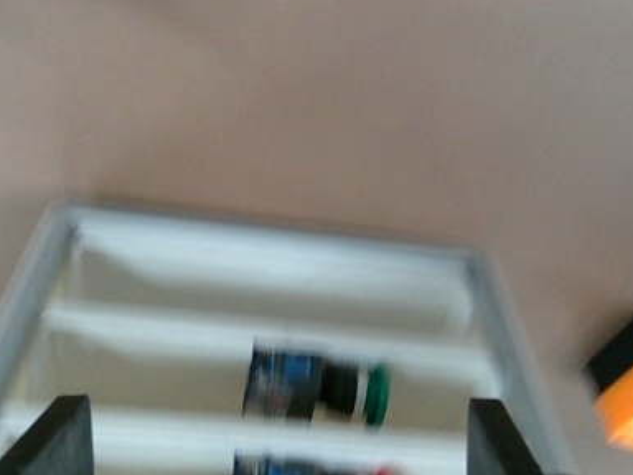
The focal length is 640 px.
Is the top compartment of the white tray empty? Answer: Yes, it looks empty
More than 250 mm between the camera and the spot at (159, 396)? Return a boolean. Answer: true
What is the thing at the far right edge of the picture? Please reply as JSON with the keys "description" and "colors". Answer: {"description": "a partly visible object cut off by the edge of the photo", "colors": ["black", "orange"]}
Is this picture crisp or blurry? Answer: Quite blurry
